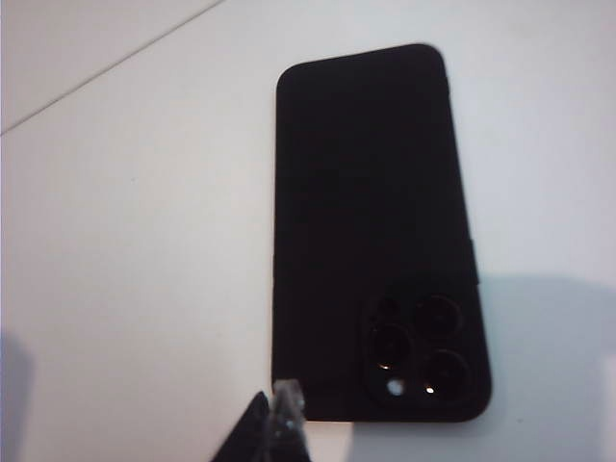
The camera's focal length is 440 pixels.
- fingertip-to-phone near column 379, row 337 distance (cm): 7.4
